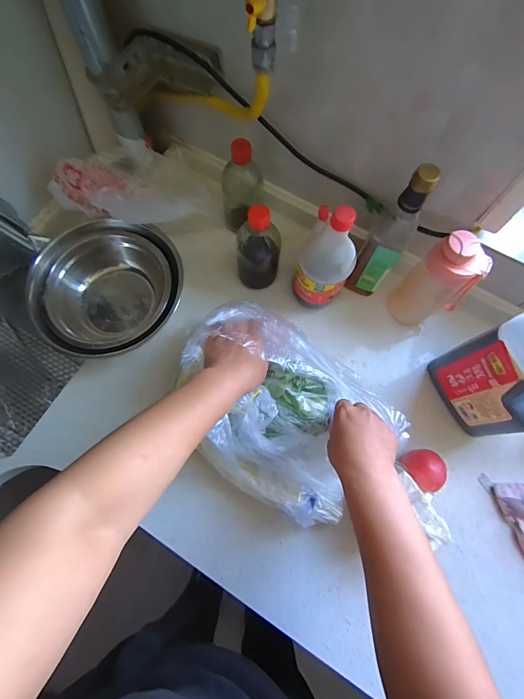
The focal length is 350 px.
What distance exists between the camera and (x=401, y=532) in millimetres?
334

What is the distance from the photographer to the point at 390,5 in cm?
42.2

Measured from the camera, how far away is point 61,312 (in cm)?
57.1

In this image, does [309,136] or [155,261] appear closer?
[309,136]

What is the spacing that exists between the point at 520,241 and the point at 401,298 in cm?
20.7

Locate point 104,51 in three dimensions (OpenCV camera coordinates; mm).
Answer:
(-217, -409, 454)

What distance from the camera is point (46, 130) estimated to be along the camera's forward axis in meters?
0.57

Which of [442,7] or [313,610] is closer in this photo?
[442,7]

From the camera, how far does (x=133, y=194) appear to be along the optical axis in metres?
0.57

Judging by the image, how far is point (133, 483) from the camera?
306 mm

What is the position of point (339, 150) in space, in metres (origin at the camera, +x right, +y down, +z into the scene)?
(0.120, -0.313, 0.535)

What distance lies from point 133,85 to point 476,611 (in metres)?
0.92

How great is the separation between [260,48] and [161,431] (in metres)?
0.40

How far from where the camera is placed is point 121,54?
0.49 meters

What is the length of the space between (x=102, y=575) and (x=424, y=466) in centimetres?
43.5

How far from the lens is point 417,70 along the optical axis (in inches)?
17.85

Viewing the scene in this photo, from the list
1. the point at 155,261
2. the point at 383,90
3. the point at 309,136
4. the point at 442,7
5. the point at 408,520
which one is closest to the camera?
the point at 408,520

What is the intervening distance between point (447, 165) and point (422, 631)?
0.56 metres

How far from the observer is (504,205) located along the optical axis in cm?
46.0

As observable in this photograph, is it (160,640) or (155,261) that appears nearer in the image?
(160,640)

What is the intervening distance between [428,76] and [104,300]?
60.9cm

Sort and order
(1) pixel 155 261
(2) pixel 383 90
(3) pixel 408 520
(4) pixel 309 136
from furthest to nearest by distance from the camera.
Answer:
(1) pixel 155 261 → (4) pixel 309 136 → (2) pixel 383 90 → (3) pixel 408 520

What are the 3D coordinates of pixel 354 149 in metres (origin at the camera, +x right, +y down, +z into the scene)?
(0.141, -0.309, 0.528)
